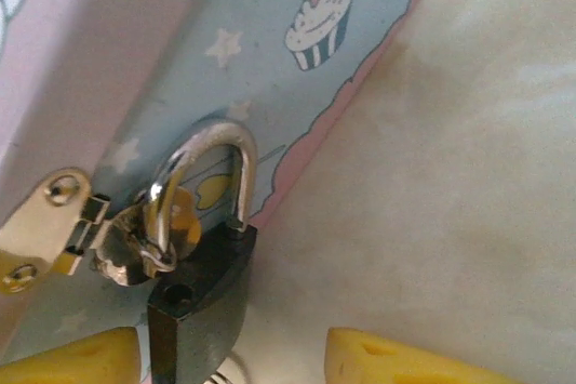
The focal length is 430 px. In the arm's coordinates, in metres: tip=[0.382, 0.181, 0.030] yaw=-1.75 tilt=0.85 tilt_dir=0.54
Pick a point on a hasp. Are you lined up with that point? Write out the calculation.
Hasp: pixel (47, 233)
Going straight down, the gripper lands at: (233, 349)
Offset right in the picture ≈ -0.001 m
Offset up in the picture ≈ 0.023 m
Picture right, in the arm's axes = (cos(yaw), sin(yaw)) = (cos(-1.75), sin(-1.75)) = (-0.178, -0.984)
Picture up, in the arm's axes = (-sin(yaw), cos(yaw)) = (0.984, -0.178)
Move = offset right * picture right + offset up * picture up = -0.001 * (-0.178, -0.984) + 0.023 * (0.984, -0.178) = (0.023, -0.003) m
Goal = tip + move = (0.382, 0.181) + (0.023, -0.003) = (0.405, 0.178) m
Length of the move = sqrt(0.023^2 + (-0.003)^2) = 0.023 m
Lined up (within 0.02 m)? 0.023 >= 0.02, so no
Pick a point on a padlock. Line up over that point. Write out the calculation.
Padlock: pixel (198, 319)
Going straight down, the gripper lands at: (233, 349)
Offset right in the picture ≈ 0.001 m
Offset up in the picture ≈ 0.007 m
Picture right, in the arm's axes = (cos(yaw), sin(yaw)) = (cos(-1.75), sin(-1.75)) = (-0.178, -0.984)
Picture up, in the arm's axes = (-sin(yaw), cos(yaw)) = (0.984, -0.178)
Move = offset right * picture right + offset up * picture up = 0.001 * (-0.178, -0.984) + 0.007 * (0.984, -0.178) = (0.007, -0.002) m
Goal = tip + move = (0.382, 0.181) + (0.007, -0.002) = (0.389, 0.179) m
Length of the move = sqrt(0.007^2 + (-0.002)^2) = 0.007 m
Lined up before the move (within 0.02 m)? 0.007 < 0.02, so yes
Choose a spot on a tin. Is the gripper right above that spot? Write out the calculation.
Tin: pixel (317, 87)
Going straight down, the gripper lands at: (233, 349)
Offset right in the picture ≈ 0.022 m
Offset up in the picture ≈ 0.055 m
Picture right, in the arm's axes = (cos(yaw), sin(yaw)) = (cos(-1.75), sin(-1.75)) = (-0.178, -0.984)
Picture up, in the arm's axes = (-sin(yaw), cos(yaw)) = (0.984, -0.178)
Move = offset right * picture right + offset up * picture up = 0.022 * (-0.178, -0.984) + 0.055 * (0.984, -0.178) = (0.050, -0.031) m
Goal = tip + move = (0.382, 0.181) + (0.050, -0.031) = (0.432, 0.150) m
Length of the move = sqrt(0.050^2 + (-0.031)^2) = 0.059 m
Lined up (within 0.02 m)? 0.059 >= 0.02, so no
